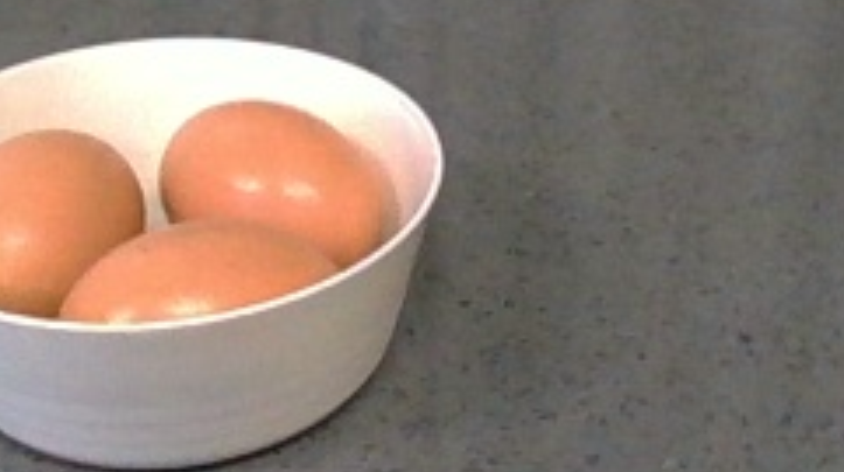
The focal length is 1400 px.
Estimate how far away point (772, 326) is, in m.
0.326
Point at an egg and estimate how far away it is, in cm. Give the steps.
Position in the image: (183, 270)
Endpoints: (71, 289), (316, 248)
Size in the image = √((316 - 71)² + (289 - 248)²) = 248 px
Real size ≈ 4.8 cm
Distance = focal length · real size / size in the image = 1400 · 4.8 / 248 = 27.1 cm
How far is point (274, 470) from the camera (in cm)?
28.1
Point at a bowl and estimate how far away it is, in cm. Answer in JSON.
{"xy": [169, 393], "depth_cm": 25.4}
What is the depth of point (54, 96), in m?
0.328
